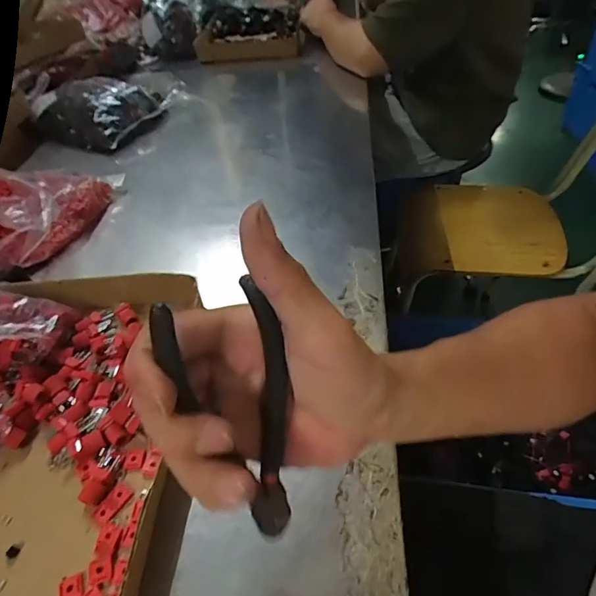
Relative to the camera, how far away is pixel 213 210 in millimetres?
611

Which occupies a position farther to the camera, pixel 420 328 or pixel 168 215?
pixel 420 328

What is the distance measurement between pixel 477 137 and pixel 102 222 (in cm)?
96.9

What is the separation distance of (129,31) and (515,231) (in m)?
1.008

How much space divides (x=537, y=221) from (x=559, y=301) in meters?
0.819

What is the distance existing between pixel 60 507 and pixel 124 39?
107.1 centimetres

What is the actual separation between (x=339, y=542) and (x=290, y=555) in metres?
0.031

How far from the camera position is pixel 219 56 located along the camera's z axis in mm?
986

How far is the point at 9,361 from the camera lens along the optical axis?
339mm

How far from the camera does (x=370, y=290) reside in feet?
1.379

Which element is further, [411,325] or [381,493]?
[411,325]

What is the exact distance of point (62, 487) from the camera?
302 mm

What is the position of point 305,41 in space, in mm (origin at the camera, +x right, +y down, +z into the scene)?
(18, -612, 1037)

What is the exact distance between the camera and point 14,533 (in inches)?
11.18

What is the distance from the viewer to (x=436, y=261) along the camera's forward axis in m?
1.413

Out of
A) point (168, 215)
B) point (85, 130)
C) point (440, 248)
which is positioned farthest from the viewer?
point (440, 248)

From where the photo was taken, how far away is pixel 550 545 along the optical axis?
43.3cm

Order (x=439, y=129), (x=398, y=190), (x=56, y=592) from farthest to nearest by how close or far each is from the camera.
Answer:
(x=398, y=190), (x=439, y=129), (x=56, y=592)

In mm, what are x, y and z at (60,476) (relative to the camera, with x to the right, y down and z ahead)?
(-168, 126, 307)

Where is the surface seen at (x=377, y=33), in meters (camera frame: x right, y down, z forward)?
(0.148, -0.492, 0.810)

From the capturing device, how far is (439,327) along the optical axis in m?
1.108

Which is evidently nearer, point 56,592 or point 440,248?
point 56,592

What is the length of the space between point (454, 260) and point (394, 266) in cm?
48.7
